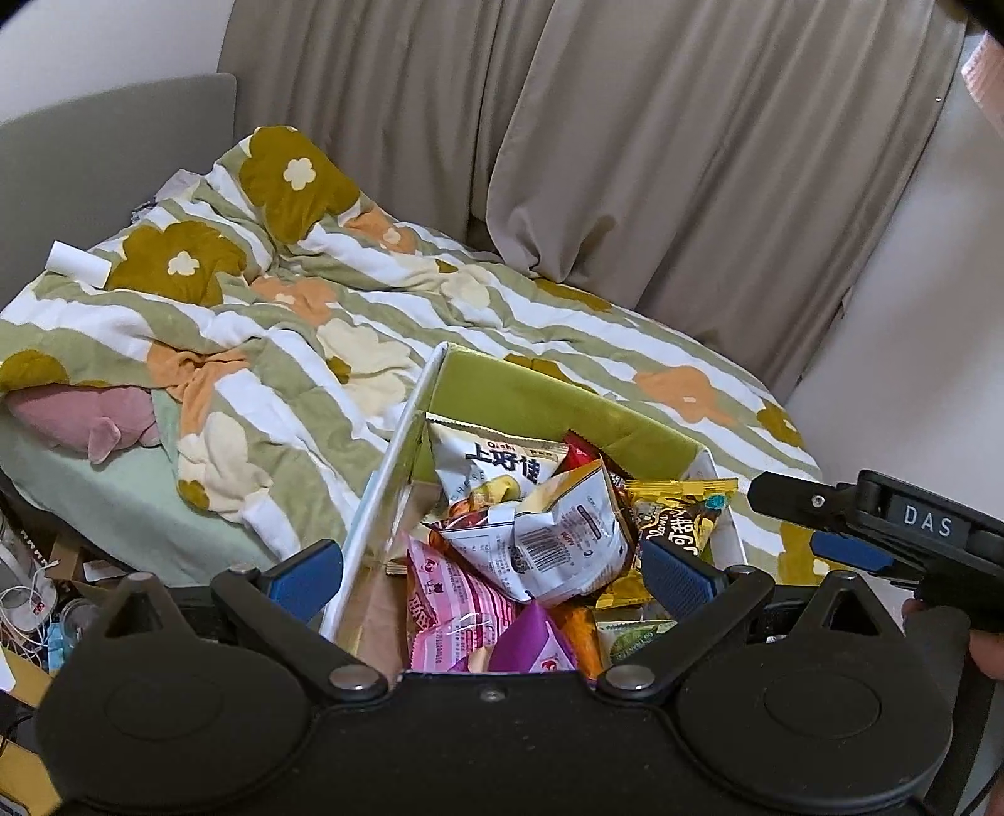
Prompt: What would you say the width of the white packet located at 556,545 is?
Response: 8.6 centimetres

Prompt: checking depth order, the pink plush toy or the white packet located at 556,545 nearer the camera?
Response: The white packet

